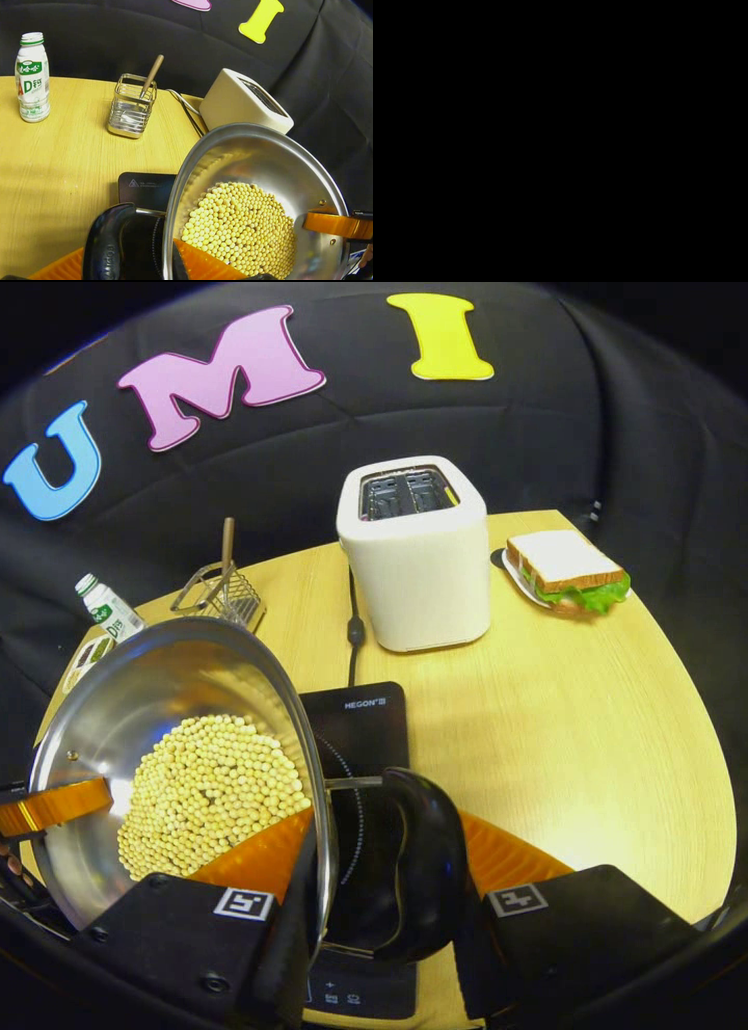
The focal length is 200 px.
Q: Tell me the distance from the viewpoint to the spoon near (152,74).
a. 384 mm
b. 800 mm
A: a
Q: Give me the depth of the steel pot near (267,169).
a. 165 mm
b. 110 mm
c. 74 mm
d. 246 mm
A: d
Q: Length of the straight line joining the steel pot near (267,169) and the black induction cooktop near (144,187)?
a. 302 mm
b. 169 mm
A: b
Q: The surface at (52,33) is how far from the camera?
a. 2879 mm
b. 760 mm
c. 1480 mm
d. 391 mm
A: d
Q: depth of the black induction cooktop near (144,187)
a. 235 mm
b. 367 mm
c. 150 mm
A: a
